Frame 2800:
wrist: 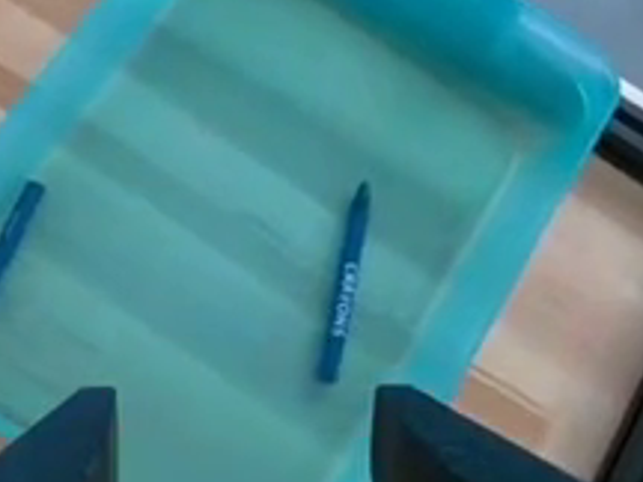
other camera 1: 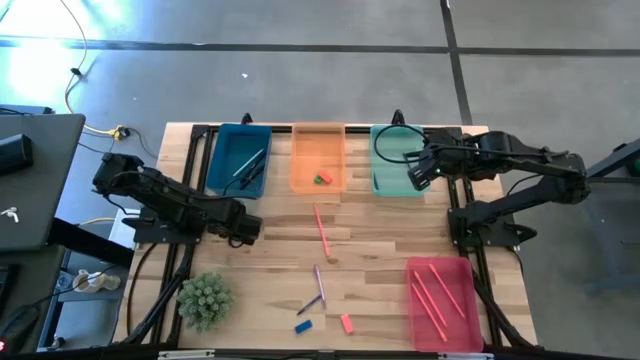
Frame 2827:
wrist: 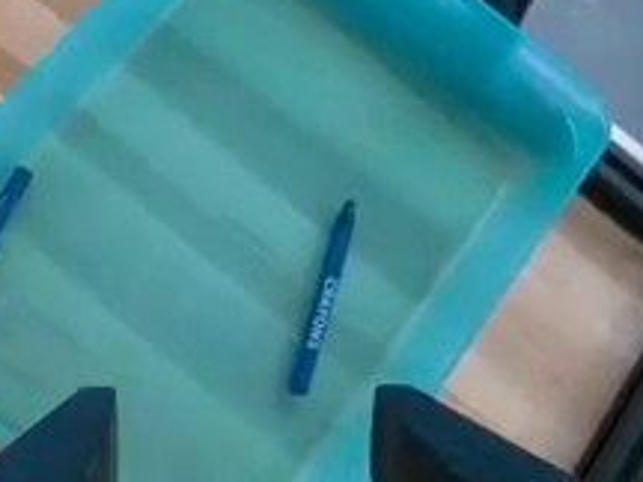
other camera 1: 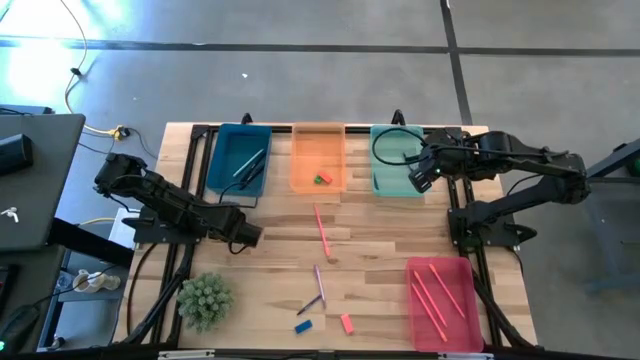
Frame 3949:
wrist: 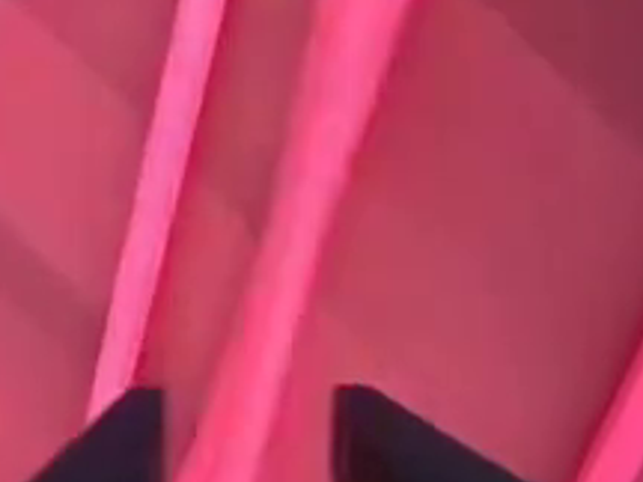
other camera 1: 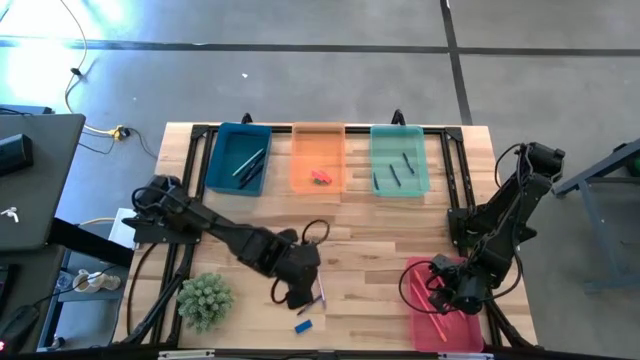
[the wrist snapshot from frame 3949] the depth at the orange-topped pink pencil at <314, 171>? The orange-topped pink pencil at <314, 171> sits about 0.159 metres away.
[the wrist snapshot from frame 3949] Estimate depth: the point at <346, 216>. 0.162 metres.
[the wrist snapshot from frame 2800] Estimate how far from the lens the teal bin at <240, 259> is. 0.409 metres or so.
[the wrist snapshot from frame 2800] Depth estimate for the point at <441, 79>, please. 0.459 metres or so.
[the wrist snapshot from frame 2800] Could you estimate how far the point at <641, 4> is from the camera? I'd say 1.629 metres.
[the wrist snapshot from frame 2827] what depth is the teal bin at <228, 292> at About 0.406 metres from the camera.
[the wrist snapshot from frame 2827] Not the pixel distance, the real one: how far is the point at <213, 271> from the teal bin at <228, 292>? roughly 0.011 metres
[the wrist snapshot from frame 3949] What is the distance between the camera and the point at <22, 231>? Estimated at 0.175 metres.
